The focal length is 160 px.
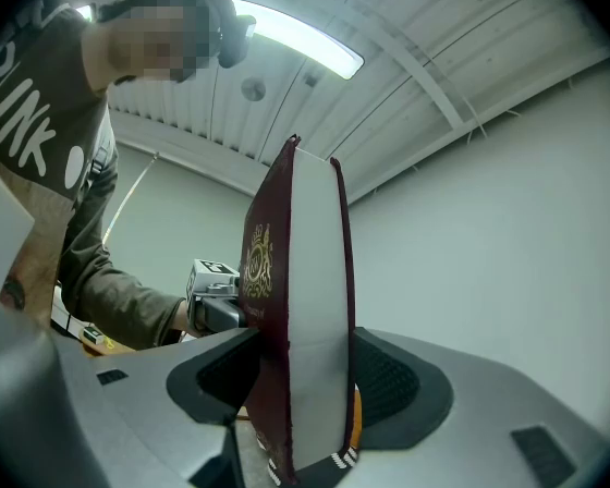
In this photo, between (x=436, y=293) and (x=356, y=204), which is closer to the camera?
(x=436, y=293)

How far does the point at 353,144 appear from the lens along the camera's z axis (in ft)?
4.797

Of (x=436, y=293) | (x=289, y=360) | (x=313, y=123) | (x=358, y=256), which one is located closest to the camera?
(x=289, y=360)

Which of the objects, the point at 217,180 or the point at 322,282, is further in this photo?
the point at 217,180

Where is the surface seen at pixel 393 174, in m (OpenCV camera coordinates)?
(0.879, -0.688, 1.457)

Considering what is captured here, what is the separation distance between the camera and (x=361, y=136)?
1367 millimetres

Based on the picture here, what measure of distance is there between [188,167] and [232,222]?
2.958 feet

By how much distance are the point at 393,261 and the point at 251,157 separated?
6.483 feet

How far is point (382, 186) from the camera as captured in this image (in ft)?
5.579

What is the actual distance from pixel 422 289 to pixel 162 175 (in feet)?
9.572

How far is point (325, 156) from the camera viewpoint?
1676mm

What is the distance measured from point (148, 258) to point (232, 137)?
1657 mm

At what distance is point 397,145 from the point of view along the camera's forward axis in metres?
1.329

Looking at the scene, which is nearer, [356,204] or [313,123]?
[313,123]

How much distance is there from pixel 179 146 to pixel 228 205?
0.987 meters

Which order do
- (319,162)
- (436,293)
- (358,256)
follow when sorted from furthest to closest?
(358,256) → (436,293) → (319,162)

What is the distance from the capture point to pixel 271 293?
0.100 meters

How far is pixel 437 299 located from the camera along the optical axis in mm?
912

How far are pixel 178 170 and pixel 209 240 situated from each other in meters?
1.028

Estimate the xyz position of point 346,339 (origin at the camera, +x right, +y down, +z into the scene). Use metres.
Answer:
(0.027, 0.061, 0.095)

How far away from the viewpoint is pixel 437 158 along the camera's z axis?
116.6 centimetres

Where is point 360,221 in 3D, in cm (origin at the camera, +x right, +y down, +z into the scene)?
(64.7, -26.5, 187.9)

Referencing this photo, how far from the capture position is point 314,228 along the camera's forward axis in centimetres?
10.4
